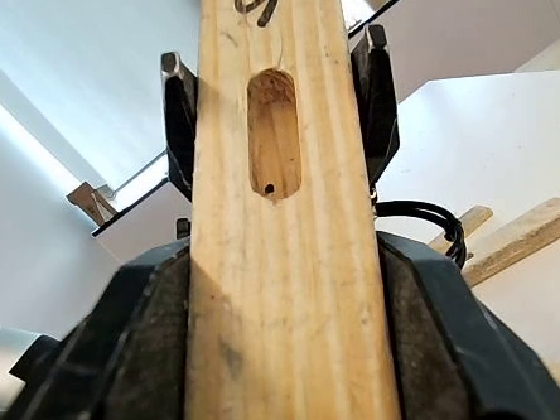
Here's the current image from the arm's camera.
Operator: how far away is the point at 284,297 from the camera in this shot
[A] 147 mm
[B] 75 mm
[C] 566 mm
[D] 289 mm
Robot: [B]
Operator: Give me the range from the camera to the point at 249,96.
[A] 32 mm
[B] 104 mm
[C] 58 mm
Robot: [B]
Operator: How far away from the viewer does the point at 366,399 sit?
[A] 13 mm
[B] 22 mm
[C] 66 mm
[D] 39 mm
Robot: [C]
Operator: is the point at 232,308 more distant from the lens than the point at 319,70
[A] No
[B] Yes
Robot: [A]
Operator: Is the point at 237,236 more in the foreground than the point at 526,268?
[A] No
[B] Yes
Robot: [B]
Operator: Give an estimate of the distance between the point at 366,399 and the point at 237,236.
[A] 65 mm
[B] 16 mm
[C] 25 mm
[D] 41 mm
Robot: [D]
